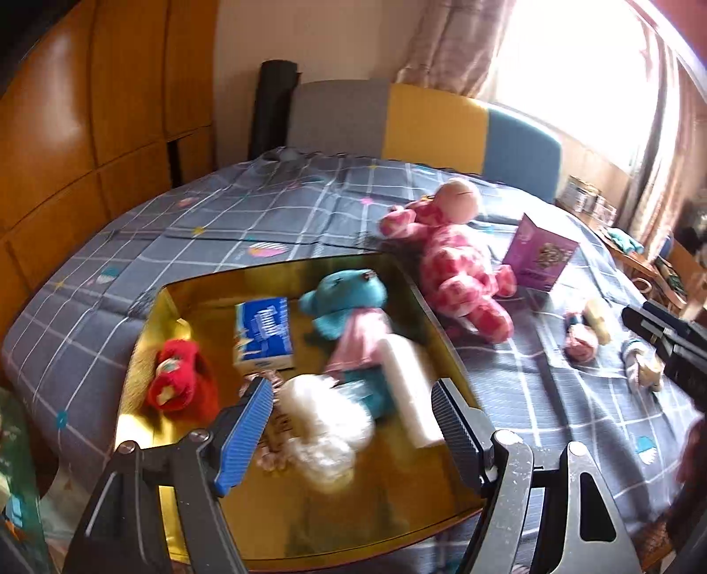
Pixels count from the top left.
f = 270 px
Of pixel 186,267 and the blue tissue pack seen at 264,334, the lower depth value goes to the blue tissue pack seen at 264,334.
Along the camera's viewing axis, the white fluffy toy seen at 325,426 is 175 millimetres out.
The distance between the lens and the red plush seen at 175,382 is 183 millimetres.
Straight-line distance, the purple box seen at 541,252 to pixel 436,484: 373 millimetres.
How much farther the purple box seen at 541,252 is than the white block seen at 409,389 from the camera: 158 millimetres.
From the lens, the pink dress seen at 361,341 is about 230 millimetres away.
